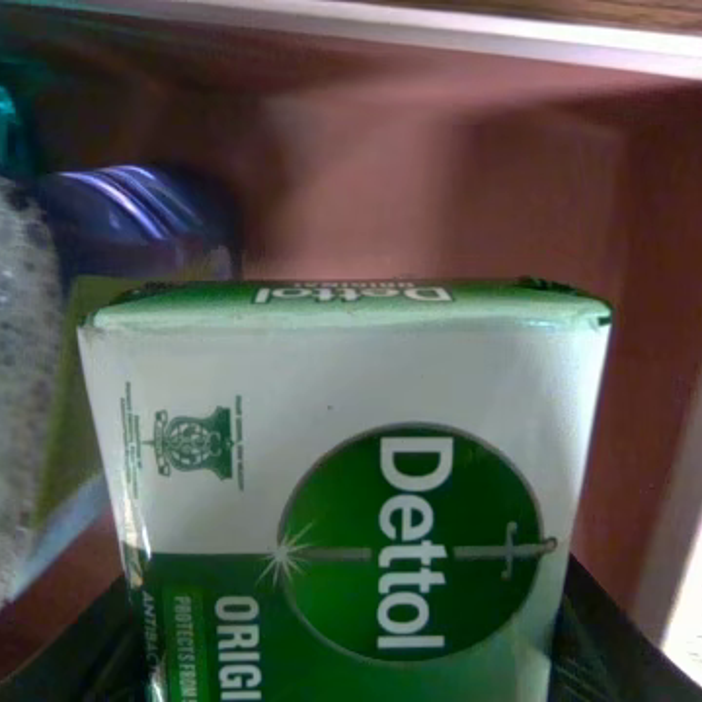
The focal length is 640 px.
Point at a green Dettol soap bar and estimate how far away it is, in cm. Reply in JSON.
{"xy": [342, 422], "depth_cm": 6.5}
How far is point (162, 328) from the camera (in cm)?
6.3
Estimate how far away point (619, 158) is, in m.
0.16
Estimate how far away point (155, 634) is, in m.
0.07
